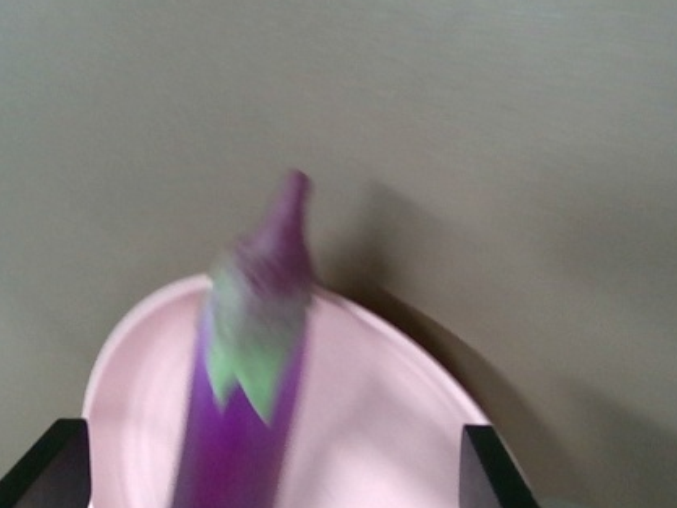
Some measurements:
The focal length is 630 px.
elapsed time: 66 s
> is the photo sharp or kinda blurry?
it's kinda blurry and soft overall.
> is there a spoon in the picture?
no, there isn't
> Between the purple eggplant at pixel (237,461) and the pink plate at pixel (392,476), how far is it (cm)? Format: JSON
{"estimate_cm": 6.6}
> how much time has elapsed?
66 seconds have elapsed.
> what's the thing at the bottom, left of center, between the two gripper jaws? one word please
eggplant
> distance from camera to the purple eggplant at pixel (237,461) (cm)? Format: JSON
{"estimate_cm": 19.3}
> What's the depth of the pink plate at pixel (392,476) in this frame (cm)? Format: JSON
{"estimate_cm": 23.2}
